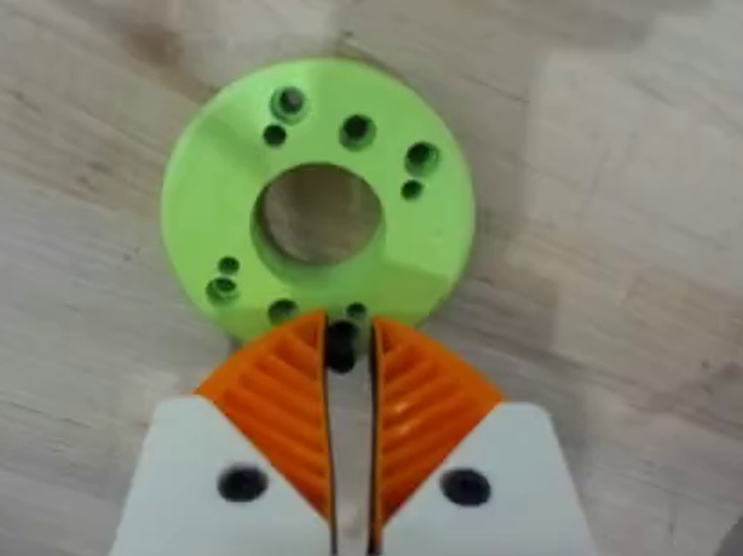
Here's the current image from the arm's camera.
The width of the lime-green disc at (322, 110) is 84 mm.
